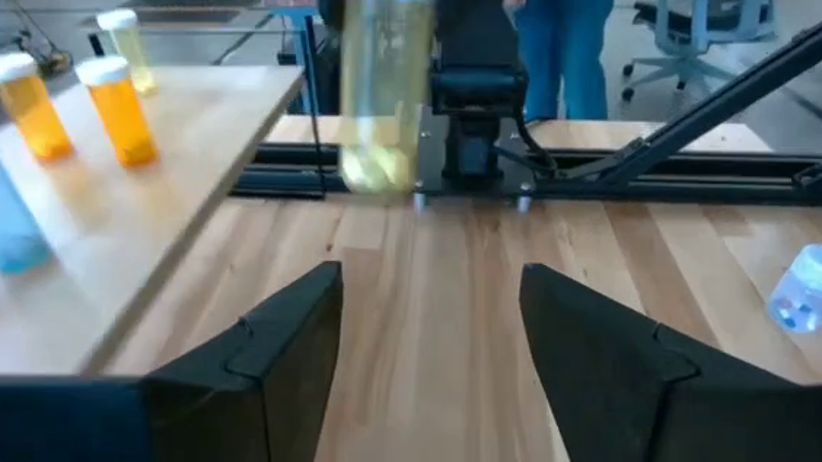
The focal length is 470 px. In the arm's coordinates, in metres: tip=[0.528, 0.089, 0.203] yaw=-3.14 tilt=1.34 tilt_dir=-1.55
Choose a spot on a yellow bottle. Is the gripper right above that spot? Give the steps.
Yellow bottle: pixel (118, 22)
Going straight down, the gripper lands: below the image
Error right in the image ≈ -0.223 m
Error up in the image ≈ 0.287 m
Image right, in the arm's axes = (cos(yaw), sin(yaw)) = (cos(-3.14), sin(-3.14)) = (-1.000, -0.002)
Image up, in the arm's axes = (-sin(yaw), cos(yaw)) = (0.002, -1.000)
Move = error right · image right + error up · image up = -0.223 · (-1.000, -0.002) + 0.287 · (0.002, -1.000) = (0.224, -0.287) m
Target = tip + move = (0.528, 0.089) + (0.224, -0.287) = (0.752, -0.198) m
Length of the move = √(0.224² + (-0.287)²) = 0.364 m
Lined up (within 0.02 m)? 0.364 ≥ 0.02, so no
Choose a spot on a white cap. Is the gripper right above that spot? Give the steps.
White cap: pixel (101, 70)
Going straight down, the gripper lands: below the image
Error right in the image ≈ -0.178 m
Error up in the image ≈ 0.178 m
Image right, in the arm's axes = (cos(yaw), sin(yaw)) = (cos(-3.14), sin(-3.14)) = (-1.000, -0.002)
Image up, in the arm's axes = (-sin(yaw), cos(yaw)) = (0.002, -1.000)
Move = error right · image right + error up · image up = -0.178 · (-1.000, -0.002) + 0.178 · (0.002, -1.000) = (0.178, -0.178) m
Target = tip + move = (0.528, 0.089) + (0.178, -0.178) = (0.706, -0.089) m
Length of the move = √(0.178² + (-0.178)²) = 0.252 m
Lined up (within 0.02 m)? 0.252 ≥ 0.02, so no
